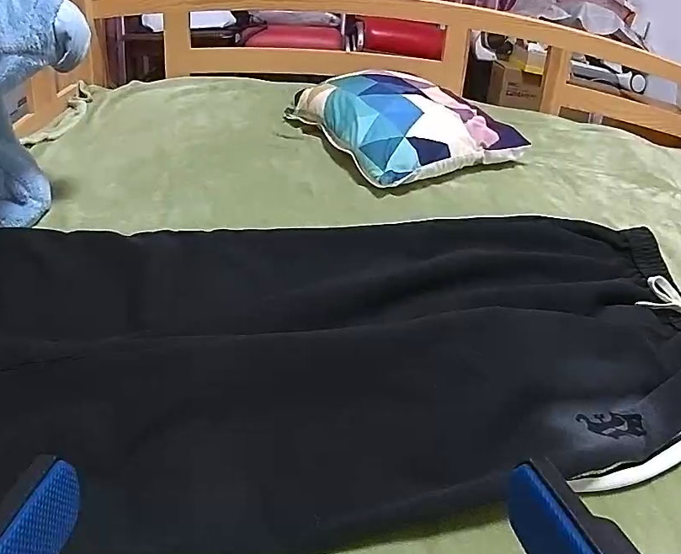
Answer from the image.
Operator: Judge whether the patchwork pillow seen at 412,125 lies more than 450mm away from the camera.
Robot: Yes
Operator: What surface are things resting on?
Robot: They are resting on a bed with a soft green cover.
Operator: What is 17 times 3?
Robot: 17 times 3 is 51.
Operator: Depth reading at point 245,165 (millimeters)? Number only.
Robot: 817
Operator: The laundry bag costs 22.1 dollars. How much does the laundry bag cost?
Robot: The laundry bag costs 22.1 dollars.
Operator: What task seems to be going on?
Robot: The gripper seems to be about to fold or handle a pair of pants.
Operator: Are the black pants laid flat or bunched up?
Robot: The black pants are laid out mostly flat.
